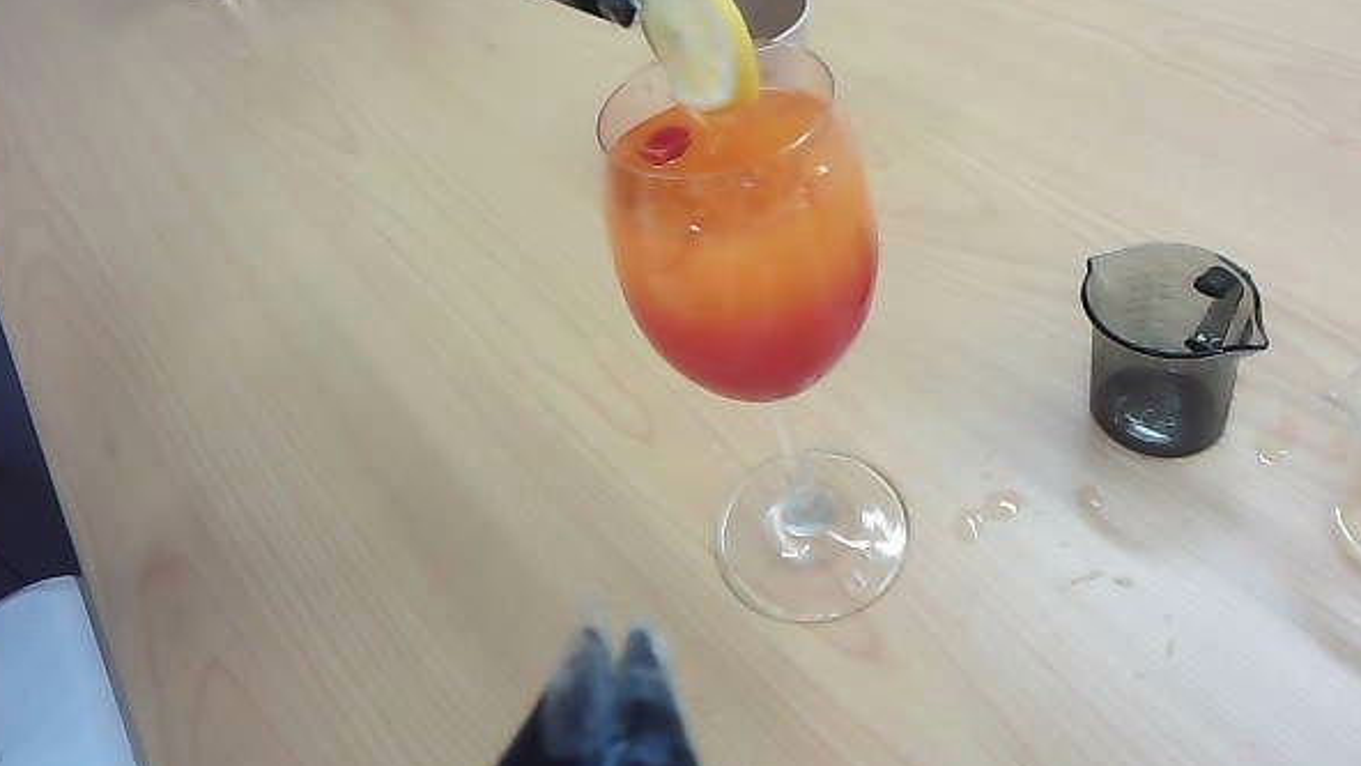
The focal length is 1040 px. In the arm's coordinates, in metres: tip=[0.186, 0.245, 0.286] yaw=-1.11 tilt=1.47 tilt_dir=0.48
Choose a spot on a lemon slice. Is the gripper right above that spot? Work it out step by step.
Lemon slice: pixel (695, 28)
Where the gripper would land: below the image
Offset right in the image ≈ -0.008 m
Offset up in the image ≈ 0.212 m
Image right, in the arm's axes = (cos(yaw), sin(yaw)) = (cos(-1.11), sin(-1.11)) = (0.445, -0.896)
Image up, in the arm's axes = (-sin(yaw), cos(yaw)) = (0.896, 0.445)
Move = offset right × image right + offset up × image up = -0.008 × (0.445, -0.896) + 0.212 × (0.896, 0.445) = (0.186, 0.102) m
New position = tip + move = (0.186, 0.245) + (0.186, 0.102) = (0.372, 0.347) m
Length of the move = √(0.186² + 0.102²) = 0.212 m
Lined up (within 0.02 m)? 0.212 ≥ 0.02, so no
